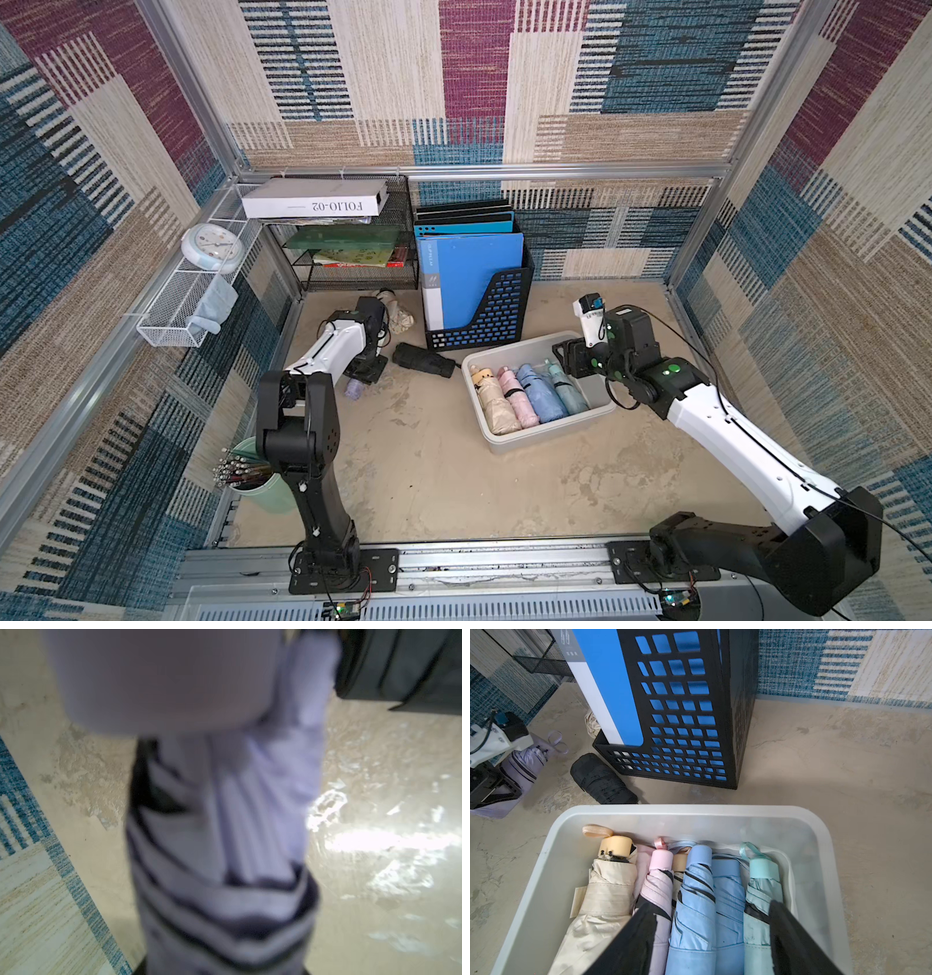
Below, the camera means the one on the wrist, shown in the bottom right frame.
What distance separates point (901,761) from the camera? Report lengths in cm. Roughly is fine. Roughly 32 cm from the viewpoint.
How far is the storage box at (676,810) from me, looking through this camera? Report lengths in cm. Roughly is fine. Looks like 22 cm.
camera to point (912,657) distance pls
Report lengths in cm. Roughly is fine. Somewhere near 32 cm.
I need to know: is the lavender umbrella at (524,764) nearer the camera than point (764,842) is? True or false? False.
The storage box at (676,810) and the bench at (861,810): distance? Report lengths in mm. Looks like 297 mm.
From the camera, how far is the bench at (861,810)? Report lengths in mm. About 305 mm from the camera.
